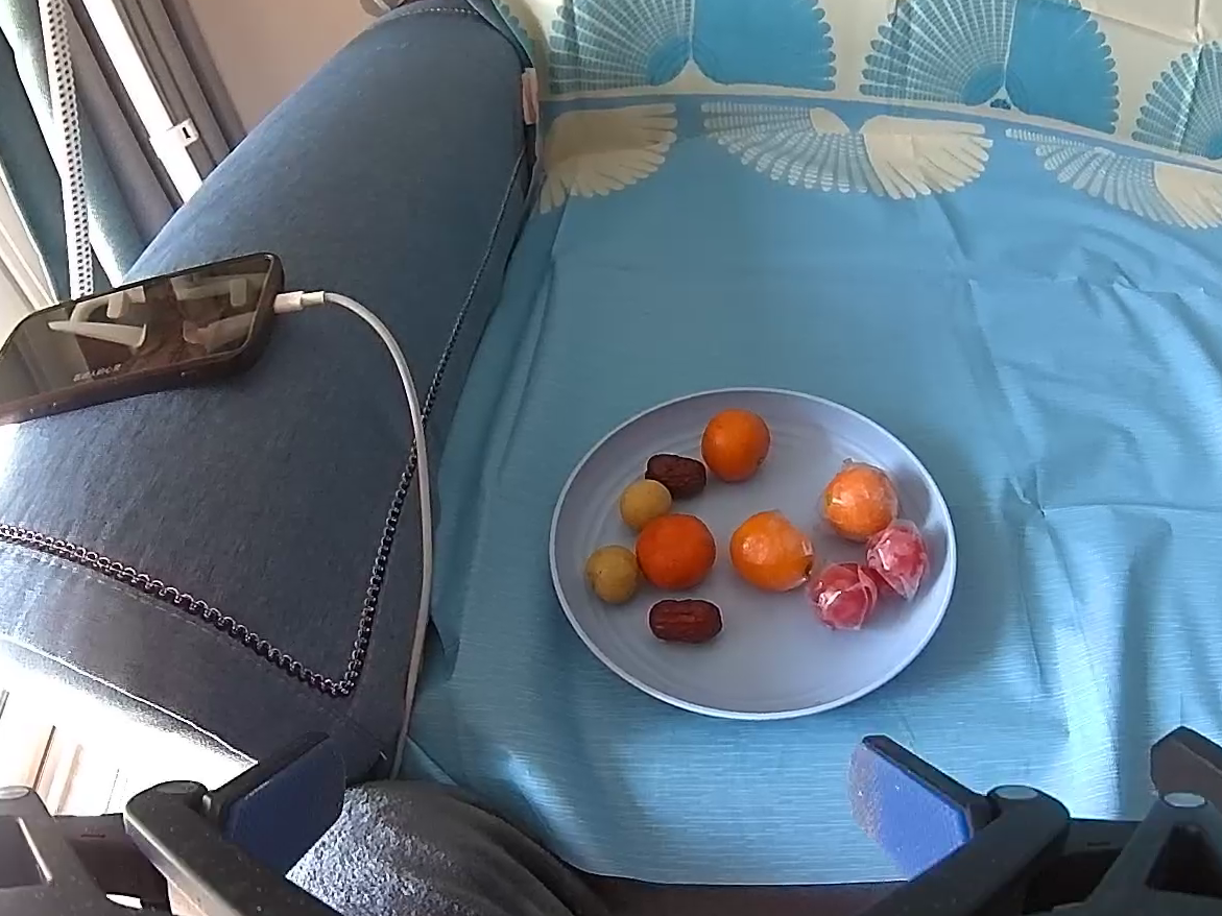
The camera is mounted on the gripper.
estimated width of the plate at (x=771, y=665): 7.9 inches
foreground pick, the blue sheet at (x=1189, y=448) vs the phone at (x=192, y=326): The phone
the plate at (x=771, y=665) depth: 13.9 inches
